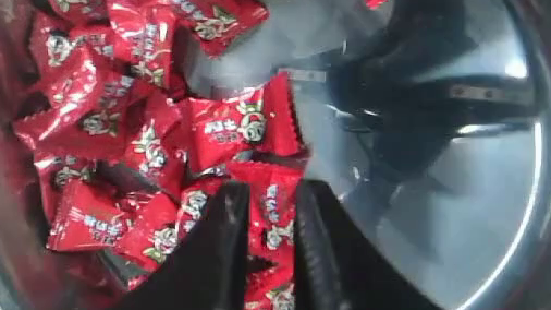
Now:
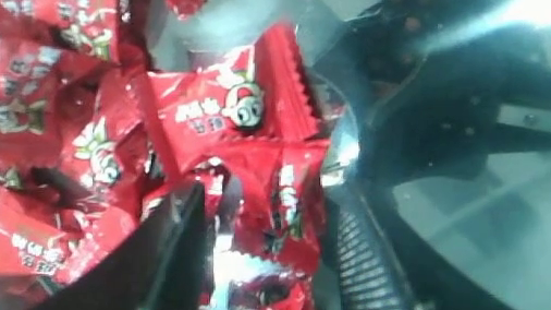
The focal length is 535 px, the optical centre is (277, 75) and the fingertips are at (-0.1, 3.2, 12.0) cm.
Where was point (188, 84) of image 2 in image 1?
[216, 109]
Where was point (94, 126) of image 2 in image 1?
[148, 129]
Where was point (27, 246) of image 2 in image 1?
[96, 224]
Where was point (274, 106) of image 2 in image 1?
[273, 130]
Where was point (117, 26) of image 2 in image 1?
[170, 62]
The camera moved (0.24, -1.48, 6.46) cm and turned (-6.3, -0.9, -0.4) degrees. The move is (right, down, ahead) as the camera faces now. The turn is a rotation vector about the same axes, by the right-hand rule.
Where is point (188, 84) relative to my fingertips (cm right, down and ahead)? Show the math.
Same point in image 1: (216, 109)
Lens distortion: small
Without the rotation = (216, 109) rotated by (6.3, 0.9, 0.4) degrees = (225, 50)
Disparity in x = 225 - 188 = 37 px
Pixels from centre = 225 - 277 = -52 px
Depth = (focal length * move right - pixels from centre * move ahead) / disparity = (535 * 0.24 - (-52) * 6.46) / 37 = (128.4 - (-335.92)) / 37 = 464.32 / 37 = 12.5 cm
Right of the camera = (x - centre x) * depth / focal length = (188 - 277) * 12.5 / 535 = -2.1 cm
Down from the camera = (y - centre y) * depth / focal length = (84 - 75) * 12.5 / 535 = 0.2 cm
From the fingertips = (right, down, depth) - fingertips = (-2.1, 0.2, 12.5) - (-0.1, 3.2, 12.0) = (-2.0, -3.0, 0.5) cm
Between the fingers? no
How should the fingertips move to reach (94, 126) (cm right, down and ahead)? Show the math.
Same point in image 1: (148, 129)
Lens distortion: small
Without the rotation = (148, 129) rotated by (6.3, 0.9, 0.4) degrees = (157, 69)
Disparity in x = 157 - 94 = 63 px
Pixels from centre = 157 - 277 = -120 px
Depth = (focal length * move right - pixels from centre * move ahead) / disparity = (535 * 0.24 - (-120) * 6.46) / 63 = (128.4 - (-775.2)) / 63 = 903.6 / 63 = 14.3 cm
Right of the camera = (x - centre x) * depth / focal length = (94 - 277) * 14.3 / 535 = -4.9 cm
Down from the camera = (y - centre y) * depth / focal length = (126 - 75) * 14.3 / 535 = 1.4 cm
From the fingertips = (right, down, depth) - fingertips = (-4.9, 1.4, 14.3) - (-0.1, 3.2, 12.0) = (-4.8, -1.8, 2.3) cm
Between the fingers? no
